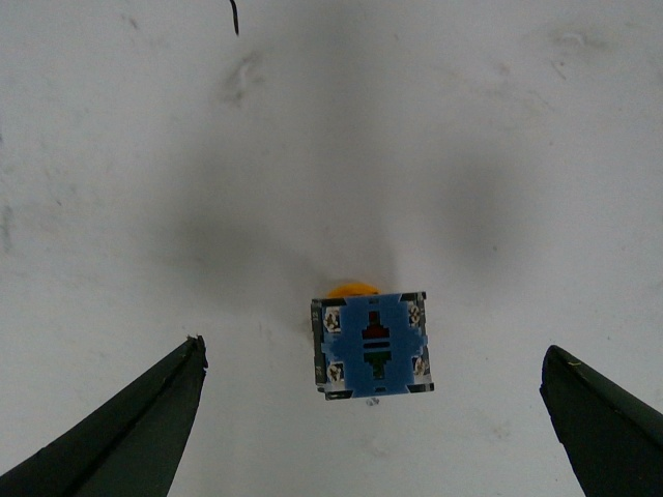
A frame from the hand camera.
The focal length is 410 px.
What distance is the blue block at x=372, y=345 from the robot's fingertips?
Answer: ~24 millimeters
